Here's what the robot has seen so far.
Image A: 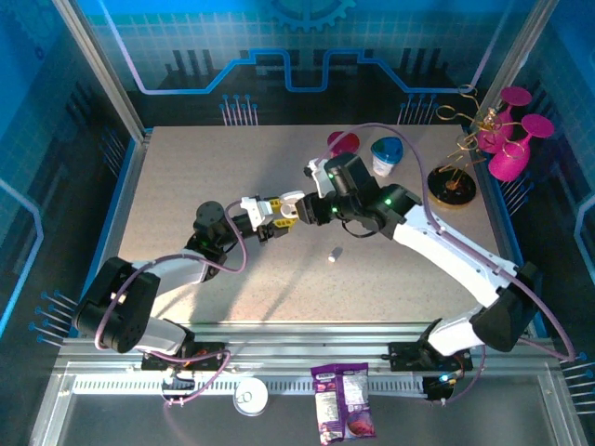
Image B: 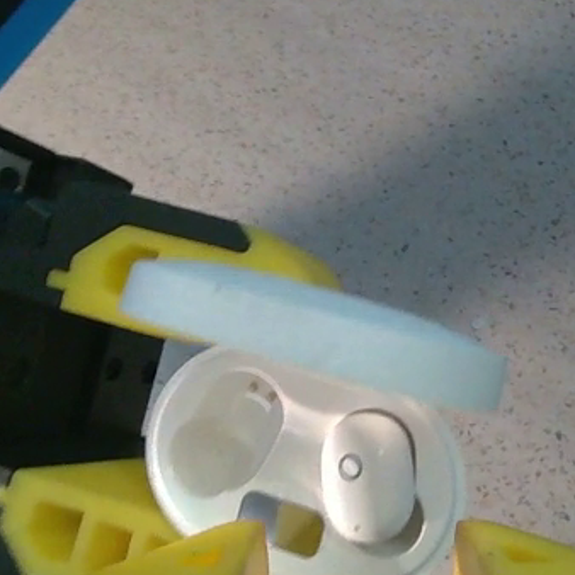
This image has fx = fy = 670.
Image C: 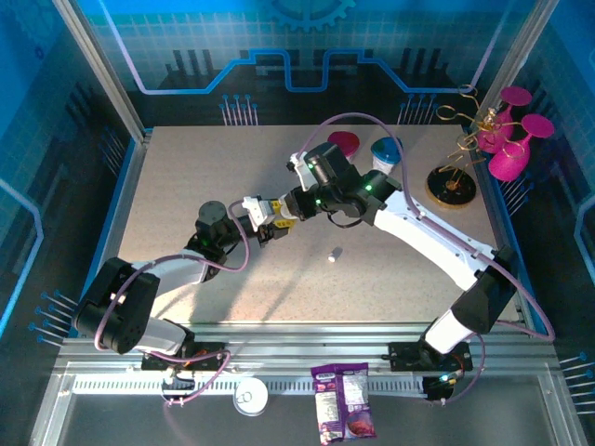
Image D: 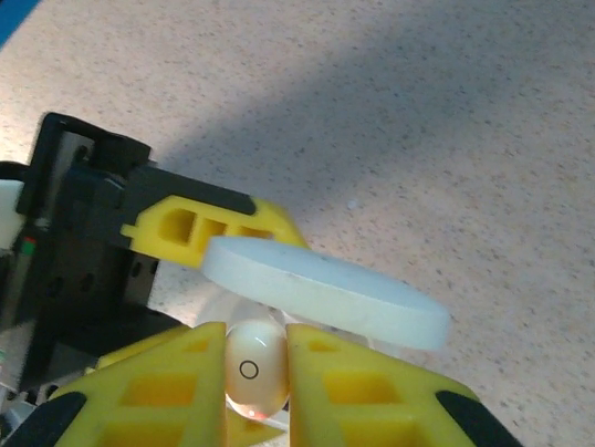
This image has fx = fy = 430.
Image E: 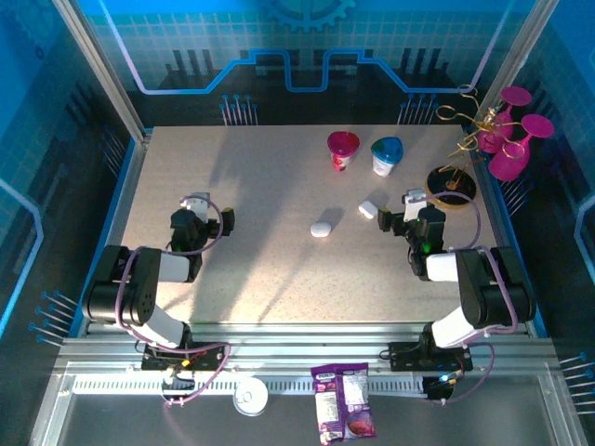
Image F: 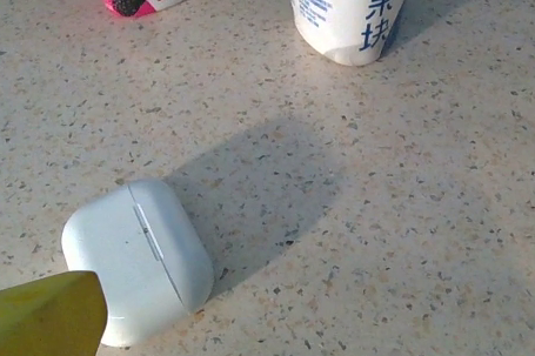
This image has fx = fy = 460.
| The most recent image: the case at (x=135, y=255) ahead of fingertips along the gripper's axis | 0.054 metres |
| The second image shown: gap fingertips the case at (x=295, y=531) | 0.027 metres |
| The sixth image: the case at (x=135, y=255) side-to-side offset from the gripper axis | 0.067 metres to the left |
